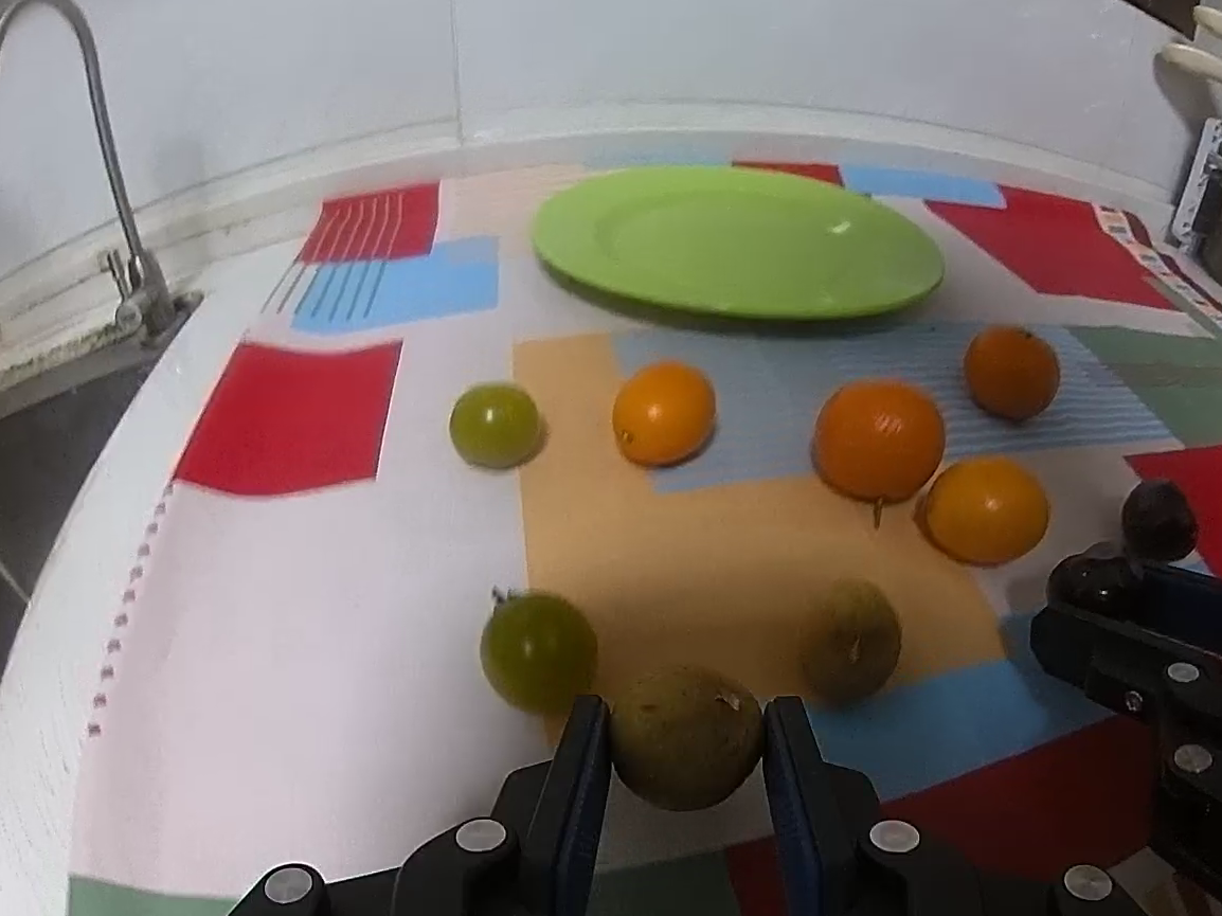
Suppose someone stood far beyond both objects, looking straight back toward the camera. Which would be nearer to them, the green fruit @ [684, 731] or the dark fruit @ [1161, 531]?
the dark fruit
Along the image's horizontal, which way should someone push the brownish-green round fruit @ [849, 635] to move it toward the dark fruit @ [1161, 531], right or left?
right
When swapping the brownish-green round fruit @ [849, 635] and the dark fruit @ [1161, 531], which object travels toward the right of the frame: the brownish-green round fruit @ [849, 635] or the dark fruit @ [1161, 531]?
the brownish-green round fruit
